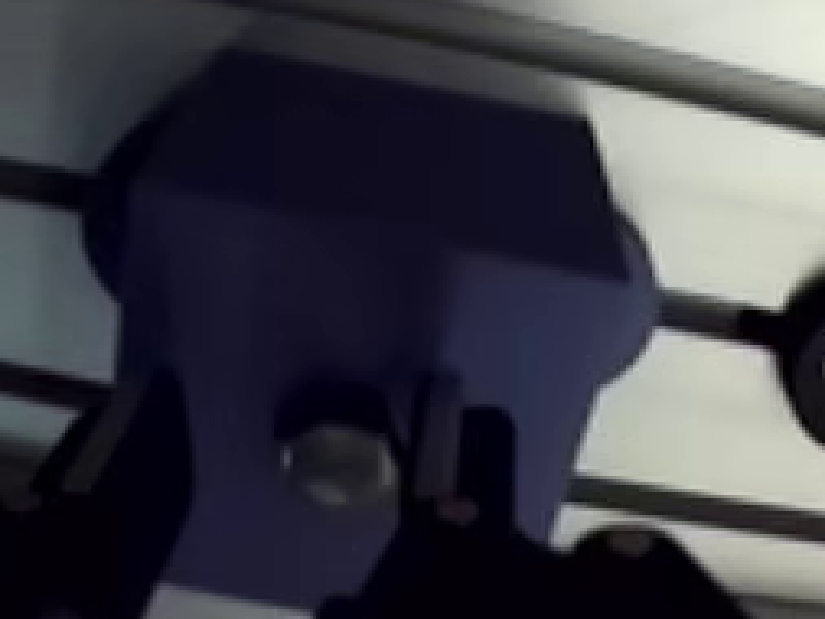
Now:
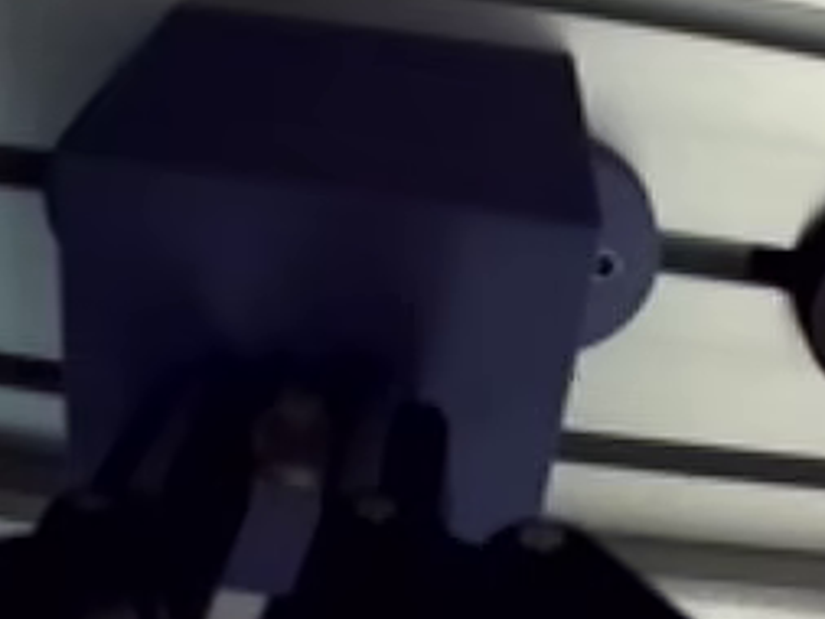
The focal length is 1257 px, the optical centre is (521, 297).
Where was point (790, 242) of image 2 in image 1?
[779, 305]
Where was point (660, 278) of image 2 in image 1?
[657, 332]
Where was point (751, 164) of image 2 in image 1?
[747, 230]
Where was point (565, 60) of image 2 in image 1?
[585, 125]
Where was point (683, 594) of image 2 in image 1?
out of view
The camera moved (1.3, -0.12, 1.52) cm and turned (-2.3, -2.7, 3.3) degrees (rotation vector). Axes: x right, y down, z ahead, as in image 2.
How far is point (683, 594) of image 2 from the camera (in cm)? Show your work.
In image 1: out of view, so can't triangulate
Estimated depth ≈ 28.4 cm
